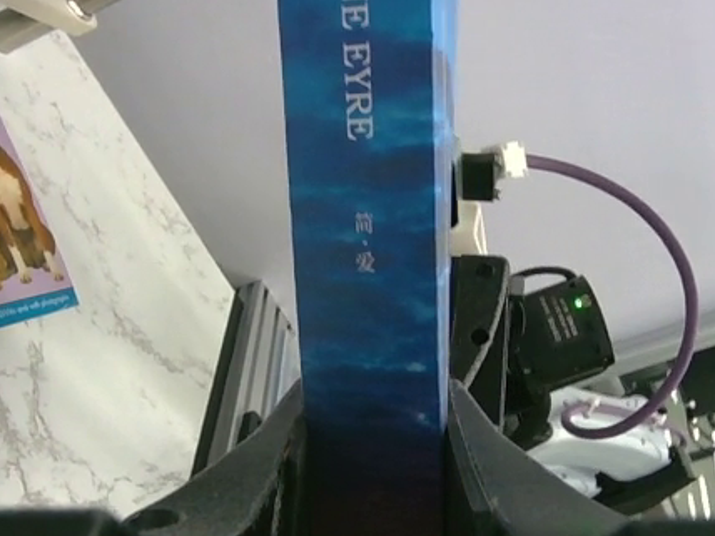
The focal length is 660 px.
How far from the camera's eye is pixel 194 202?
73.0 centimetres

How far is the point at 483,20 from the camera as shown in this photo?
63.7 centimetres

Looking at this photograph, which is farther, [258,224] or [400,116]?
[258,224]

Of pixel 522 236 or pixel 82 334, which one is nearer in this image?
pixel 82 334

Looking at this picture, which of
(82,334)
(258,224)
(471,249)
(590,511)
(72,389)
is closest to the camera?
(590,511)

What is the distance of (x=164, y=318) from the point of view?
21.63 inches

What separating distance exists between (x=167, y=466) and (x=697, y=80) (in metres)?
0.628

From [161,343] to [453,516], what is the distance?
468 millimetres

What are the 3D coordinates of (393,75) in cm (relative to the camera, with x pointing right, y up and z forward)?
(0.5, 2.7, 9.5)

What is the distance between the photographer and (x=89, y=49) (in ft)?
2.075

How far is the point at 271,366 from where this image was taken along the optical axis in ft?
2.374

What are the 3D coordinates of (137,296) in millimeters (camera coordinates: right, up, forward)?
(-172, -23, 522)

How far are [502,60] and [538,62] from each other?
0.038 metres

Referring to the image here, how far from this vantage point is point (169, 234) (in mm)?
616

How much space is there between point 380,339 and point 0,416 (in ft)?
1.050

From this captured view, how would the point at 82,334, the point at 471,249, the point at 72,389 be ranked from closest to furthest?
the point at 471,249, the point at 72,389, the point at 82,334

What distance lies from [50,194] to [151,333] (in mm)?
126

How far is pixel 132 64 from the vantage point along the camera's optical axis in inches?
25.34

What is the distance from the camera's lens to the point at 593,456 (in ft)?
1.657

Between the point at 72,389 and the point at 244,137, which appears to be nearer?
the point at 72,389

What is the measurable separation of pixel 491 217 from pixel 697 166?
23.6 centimetres

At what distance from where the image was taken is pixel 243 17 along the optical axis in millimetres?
628

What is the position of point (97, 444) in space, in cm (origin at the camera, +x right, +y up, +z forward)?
(-16.4, -11.2, 41.4)
